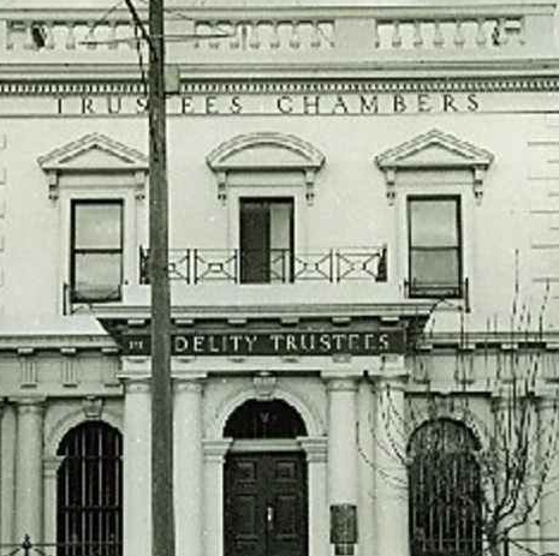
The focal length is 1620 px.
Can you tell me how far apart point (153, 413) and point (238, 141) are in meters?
9.72

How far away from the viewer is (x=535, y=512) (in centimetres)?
2489

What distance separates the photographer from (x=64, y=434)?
25367 millimetres

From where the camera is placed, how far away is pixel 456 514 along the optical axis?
80.5 feet

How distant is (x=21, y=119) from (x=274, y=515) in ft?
24.8

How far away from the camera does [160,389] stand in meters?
16.7

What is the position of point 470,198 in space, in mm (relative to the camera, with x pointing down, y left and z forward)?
(-1266, -3051, 25943)

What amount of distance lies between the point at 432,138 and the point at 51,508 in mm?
8335

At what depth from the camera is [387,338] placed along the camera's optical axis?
23.7 metres

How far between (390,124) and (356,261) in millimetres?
2305

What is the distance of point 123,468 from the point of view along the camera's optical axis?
2440cm

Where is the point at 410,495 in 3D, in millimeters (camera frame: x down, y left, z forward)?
(3276, -1973, 24465)

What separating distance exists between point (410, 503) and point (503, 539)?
4374 millimetres

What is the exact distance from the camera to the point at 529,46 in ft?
85.7

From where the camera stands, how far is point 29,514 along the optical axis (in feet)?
81.6

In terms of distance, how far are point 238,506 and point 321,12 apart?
796cm

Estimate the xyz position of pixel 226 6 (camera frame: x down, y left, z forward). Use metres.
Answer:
(-4.29, 0.84, 25.69)

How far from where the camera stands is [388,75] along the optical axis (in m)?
25.9
